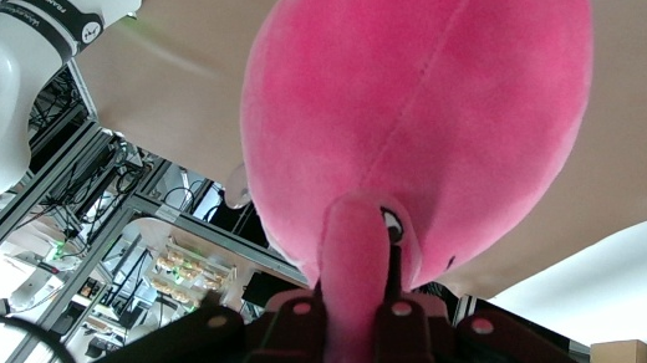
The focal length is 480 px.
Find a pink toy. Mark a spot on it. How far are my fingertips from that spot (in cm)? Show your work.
Where the fingertips would meet: pixel (364, 294), depth ≈ 16.4 cm
Pink toy: pixel (417, 85), depth ≈ 15.0 cm
Ahead = object depth - fingertip depth = 15.0 - 16.4 = -1.4 cm
Right of the fingertips ≈ 1.7 cm
Down from the fingertips ≈ -7.1 cm
Distance = √(ahead² + right² + down²) = √((-1.4)² + 1.7² + (-7.1)²) = 7.4 cm
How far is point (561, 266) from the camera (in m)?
1.080
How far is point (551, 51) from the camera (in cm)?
16.6
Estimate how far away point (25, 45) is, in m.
0.683
